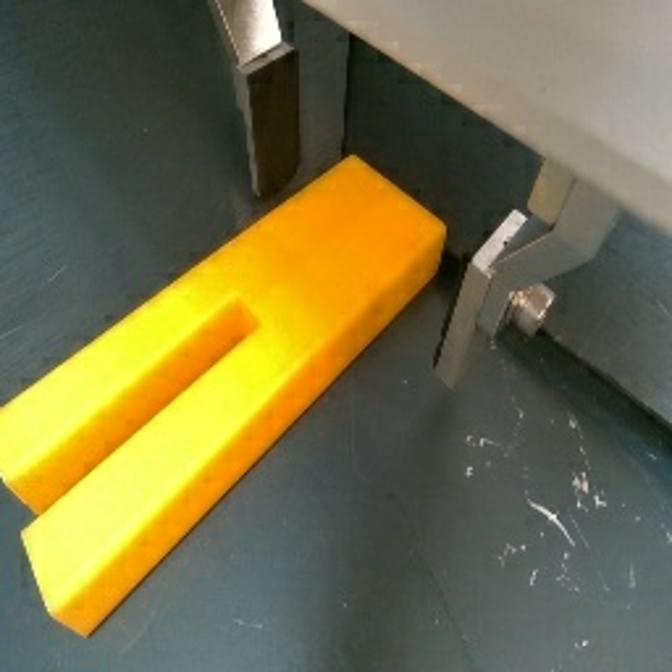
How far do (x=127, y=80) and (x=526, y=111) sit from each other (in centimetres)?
13.6

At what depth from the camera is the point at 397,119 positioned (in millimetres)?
181

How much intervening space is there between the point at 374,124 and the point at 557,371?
110 mm

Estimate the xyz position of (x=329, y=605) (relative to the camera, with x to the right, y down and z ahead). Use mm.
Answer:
(0, 55, 112)

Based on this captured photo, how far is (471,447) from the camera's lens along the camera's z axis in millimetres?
135

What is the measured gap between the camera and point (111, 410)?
0.12 metres

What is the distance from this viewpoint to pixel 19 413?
110 millimetres

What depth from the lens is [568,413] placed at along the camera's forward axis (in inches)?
5.57

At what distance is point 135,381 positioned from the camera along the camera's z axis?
0.12 meters

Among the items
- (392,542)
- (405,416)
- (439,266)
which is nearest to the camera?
(392,542)

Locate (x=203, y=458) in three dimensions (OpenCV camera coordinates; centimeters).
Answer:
(-3.4, 2.5, 11.3)

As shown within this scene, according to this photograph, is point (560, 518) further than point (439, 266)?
No

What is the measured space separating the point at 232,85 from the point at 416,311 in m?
0.10

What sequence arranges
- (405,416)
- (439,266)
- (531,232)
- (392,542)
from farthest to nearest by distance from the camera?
(439,266), (405,416), (392,542), (531,232)

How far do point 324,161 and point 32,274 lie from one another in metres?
0.12

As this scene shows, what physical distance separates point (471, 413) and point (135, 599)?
0.367ft

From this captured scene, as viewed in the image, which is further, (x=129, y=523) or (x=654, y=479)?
(x=654, y=479)

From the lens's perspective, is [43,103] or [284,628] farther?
[43,103]

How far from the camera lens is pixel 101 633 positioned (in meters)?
0.11

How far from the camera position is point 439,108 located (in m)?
0.17

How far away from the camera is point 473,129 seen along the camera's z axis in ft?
0.54

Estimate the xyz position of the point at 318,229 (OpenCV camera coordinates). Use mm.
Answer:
(-3, -31, 156)
